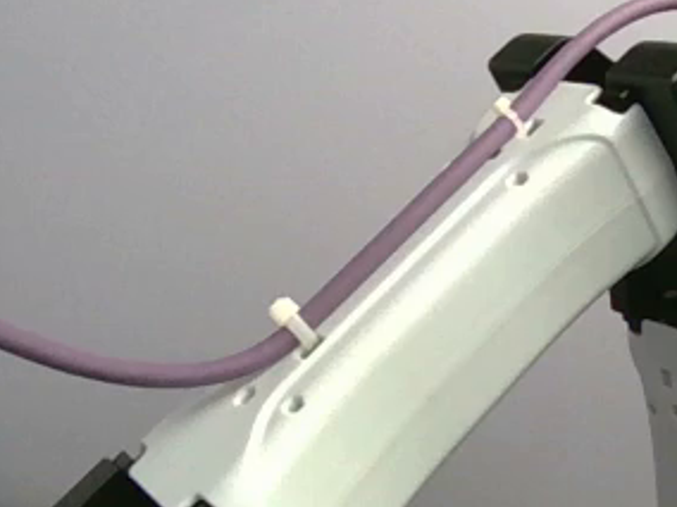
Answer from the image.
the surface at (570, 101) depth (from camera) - 321 mm.
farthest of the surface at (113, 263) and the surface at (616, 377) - The surface at (113, 263).
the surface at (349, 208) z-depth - 849 mm.
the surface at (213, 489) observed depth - 269 mm.
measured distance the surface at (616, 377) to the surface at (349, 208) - 250 mm.
